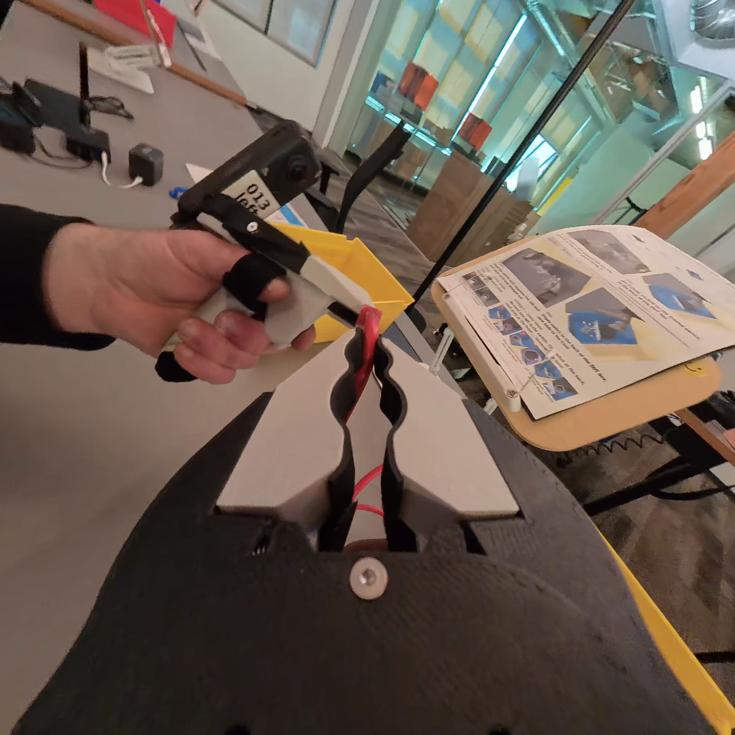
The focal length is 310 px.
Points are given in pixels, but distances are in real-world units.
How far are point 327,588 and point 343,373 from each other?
0.212 ft

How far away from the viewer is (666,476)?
4.786ft

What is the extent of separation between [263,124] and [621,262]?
15.933ft

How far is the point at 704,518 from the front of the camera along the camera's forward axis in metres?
2.565

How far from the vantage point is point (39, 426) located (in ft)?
0.922

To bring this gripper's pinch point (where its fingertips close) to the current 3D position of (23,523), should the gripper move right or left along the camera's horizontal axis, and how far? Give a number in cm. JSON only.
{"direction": "left", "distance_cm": 26.5}

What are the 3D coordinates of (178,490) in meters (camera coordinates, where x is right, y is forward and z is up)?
(-0.041, 0.067, -0.027)

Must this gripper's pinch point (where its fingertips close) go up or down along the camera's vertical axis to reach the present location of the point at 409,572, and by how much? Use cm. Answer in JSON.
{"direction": "down", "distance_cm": 4.8}

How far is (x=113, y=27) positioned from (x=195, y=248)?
6.119ft

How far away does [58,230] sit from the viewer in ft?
0.623

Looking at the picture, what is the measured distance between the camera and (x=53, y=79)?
0.804 m

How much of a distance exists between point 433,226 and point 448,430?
12.305 feet

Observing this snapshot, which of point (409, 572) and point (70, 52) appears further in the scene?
point (70, 52)

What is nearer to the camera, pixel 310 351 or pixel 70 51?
pixel 310 351

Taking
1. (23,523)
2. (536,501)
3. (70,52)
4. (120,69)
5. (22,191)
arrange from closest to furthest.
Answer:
(536,501) < (23,523) < (22,191) < (70,52) < (120,69)

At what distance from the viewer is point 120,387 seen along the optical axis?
33.8 cm

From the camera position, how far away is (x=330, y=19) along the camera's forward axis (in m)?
3.924

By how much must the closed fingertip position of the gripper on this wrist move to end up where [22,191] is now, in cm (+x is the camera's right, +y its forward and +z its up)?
(-56.3, 35.0, 27.3)

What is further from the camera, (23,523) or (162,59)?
(162,59)

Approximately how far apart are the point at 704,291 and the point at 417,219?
3.553 meters

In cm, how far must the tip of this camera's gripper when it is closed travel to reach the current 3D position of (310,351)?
38.5

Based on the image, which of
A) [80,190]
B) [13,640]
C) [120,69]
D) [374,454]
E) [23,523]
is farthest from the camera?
[120,69]

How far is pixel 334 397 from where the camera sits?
0.095 meters

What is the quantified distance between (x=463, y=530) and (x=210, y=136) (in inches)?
55.65

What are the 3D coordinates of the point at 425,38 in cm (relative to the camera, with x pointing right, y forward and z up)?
(80.9, 430.2, 458.4)

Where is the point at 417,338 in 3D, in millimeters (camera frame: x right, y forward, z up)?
(118, 735, 69)

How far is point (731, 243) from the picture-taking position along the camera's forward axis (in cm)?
260.3
